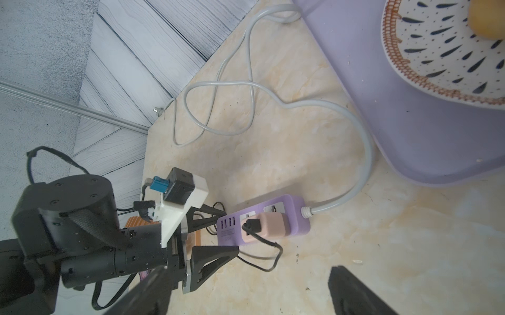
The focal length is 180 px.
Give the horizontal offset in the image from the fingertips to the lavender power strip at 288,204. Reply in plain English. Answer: The TCP must translate sideways to align with the lavender power strip at 288,204, by 4.6 centimeters to the right.
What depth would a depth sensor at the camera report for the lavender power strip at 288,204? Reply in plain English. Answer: From the lens, the lavender power strip at 288,204 is about 21.9 centimeters away.
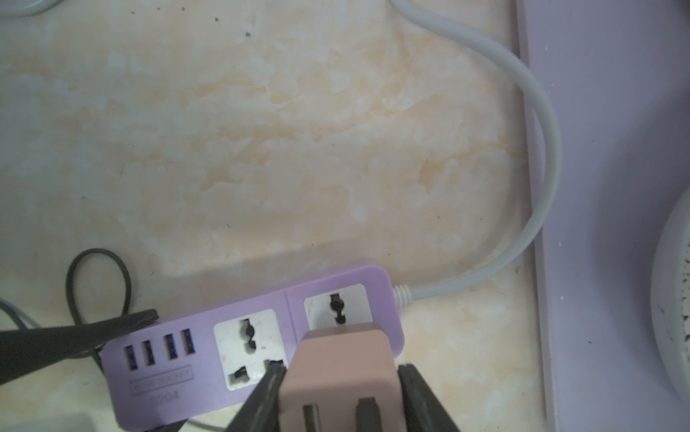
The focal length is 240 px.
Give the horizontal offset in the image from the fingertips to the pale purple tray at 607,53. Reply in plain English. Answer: The TCP must translate sideways to align with the pale purple tray at 607,53, by 16.6 centimeters to the right.
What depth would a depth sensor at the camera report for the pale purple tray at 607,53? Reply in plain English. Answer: From the lens, the pale purple tray at 607,53 is about 15.2 centimeters away.
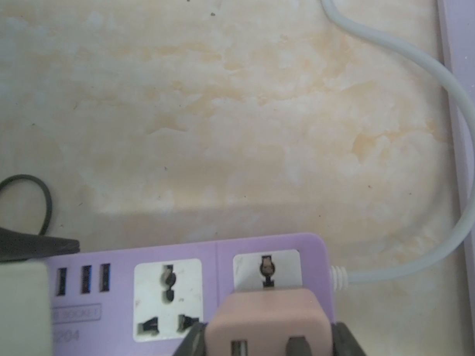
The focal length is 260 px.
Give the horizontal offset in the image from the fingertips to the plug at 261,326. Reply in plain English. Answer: The TCP must translate sideways to align with the plug at 261,326, by 0.3 centimeters to the left.
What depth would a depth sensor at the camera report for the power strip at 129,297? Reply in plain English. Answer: From the lens, the power strip at 129,297 is about 11.9 centimeters away.
